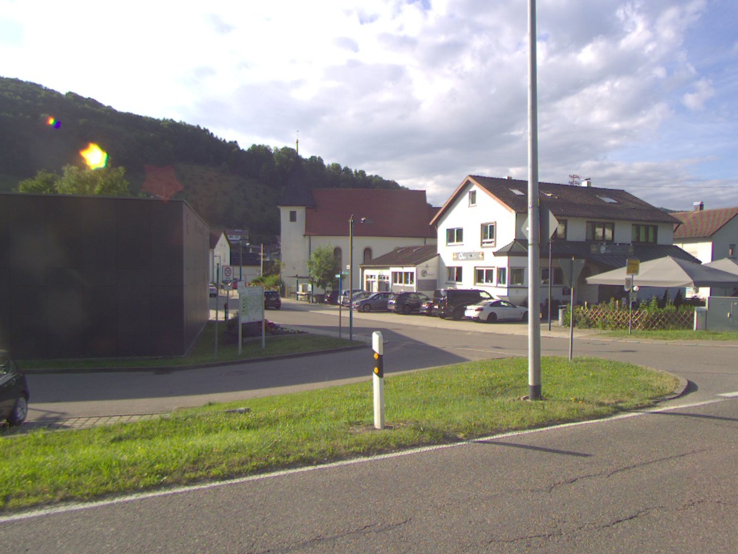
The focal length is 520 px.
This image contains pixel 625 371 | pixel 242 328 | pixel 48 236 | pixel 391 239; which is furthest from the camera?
pixel 391 239

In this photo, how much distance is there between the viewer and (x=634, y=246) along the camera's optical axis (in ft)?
131

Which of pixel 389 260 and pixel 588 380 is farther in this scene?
pixel 389 260

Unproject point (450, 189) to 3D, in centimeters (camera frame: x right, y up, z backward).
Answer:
(656, 674, -4248)

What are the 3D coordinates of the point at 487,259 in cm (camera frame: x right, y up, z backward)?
(875, 125, -3861)

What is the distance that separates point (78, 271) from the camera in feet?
62.0

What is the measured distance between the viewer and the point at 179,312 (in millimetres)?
19695

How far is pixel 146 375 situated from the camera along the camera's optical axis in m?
14.9

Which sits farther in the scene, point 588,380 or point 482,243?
point 482,243

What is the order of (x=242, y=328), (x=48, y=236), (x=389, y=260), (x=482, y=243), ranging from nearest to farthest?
(x=48, y=236), (x=242, y=328), (x=482, y=243), (x=389, y=260)

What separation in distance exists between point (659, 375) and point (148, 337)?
16766 millimetres

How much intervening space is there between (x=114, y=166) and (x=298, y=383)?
2056 inches

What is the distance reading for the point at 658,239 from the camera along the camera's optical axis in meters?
42.2

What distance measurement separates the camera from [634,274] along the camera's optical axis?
27476 millimetres

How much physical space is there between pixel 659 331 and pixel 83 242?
76.7 ft

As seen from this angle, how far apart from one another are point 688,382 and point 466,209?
107 feet

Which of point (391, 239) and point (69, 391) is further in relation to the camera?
point (391, 239)

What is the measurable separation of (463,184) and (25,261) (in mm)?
30967

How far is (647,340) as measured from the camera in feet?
64.3

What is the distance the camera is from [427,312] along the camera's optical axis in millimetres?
37077

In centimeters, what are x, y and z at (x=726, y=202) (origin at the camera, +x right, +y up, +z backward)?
(3418, 681, -5043)

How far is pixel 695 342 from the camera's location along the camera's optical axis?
1884 cm

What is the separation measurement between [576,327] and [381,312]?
14.6m
